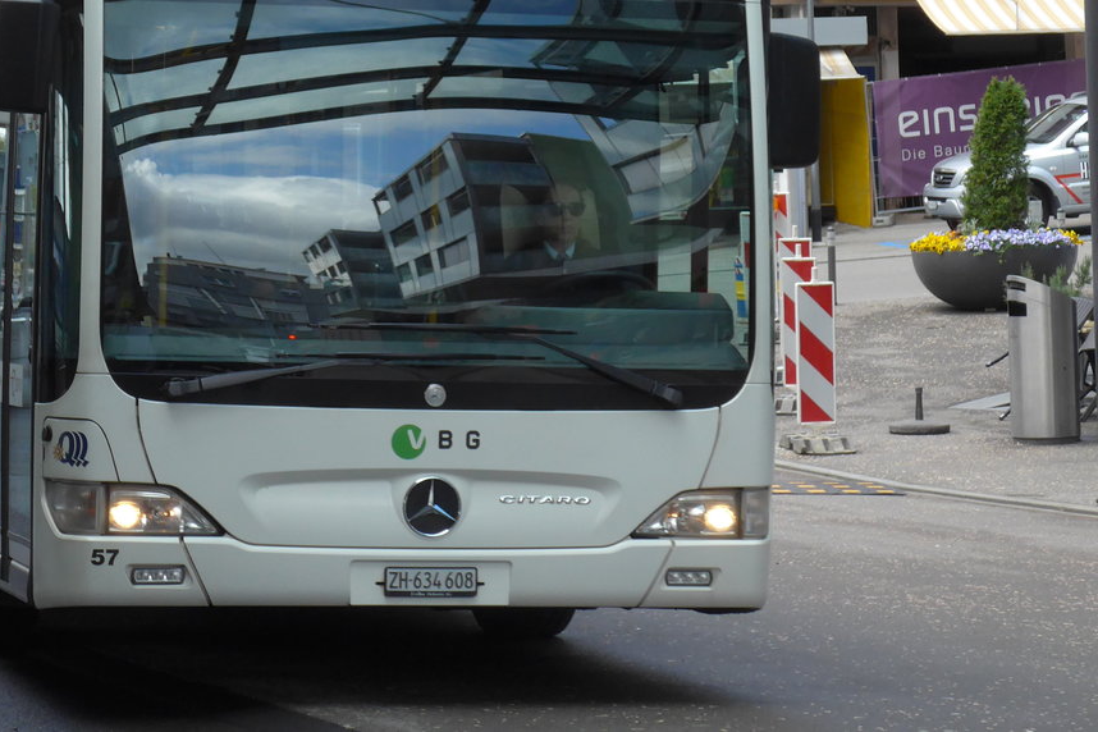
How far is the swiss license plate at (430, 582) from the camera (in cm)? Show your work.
Opposite edges: (383, 582), (479, 582)
Real size ≈ 31.6 cm
Apparent size = 479 - 383 = 96 px
Focal length ≈ 4290 px
Distance from the camera = focal length * real size / apparent size = 4290 * 31.6 / 96 = 1412.1 cm
